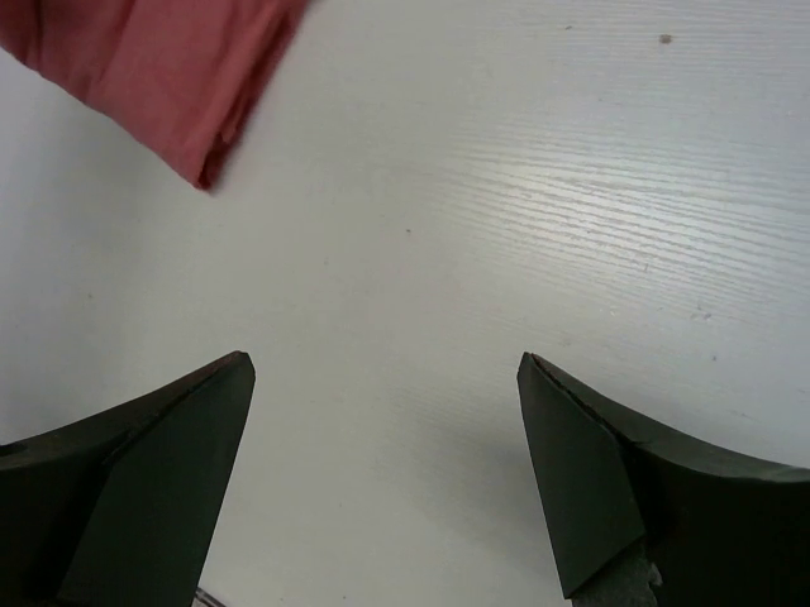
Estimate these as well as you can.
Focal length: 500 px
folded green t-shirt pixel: No folded green t-shirt in this image.
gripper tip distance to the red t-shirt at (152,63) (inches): 15.7
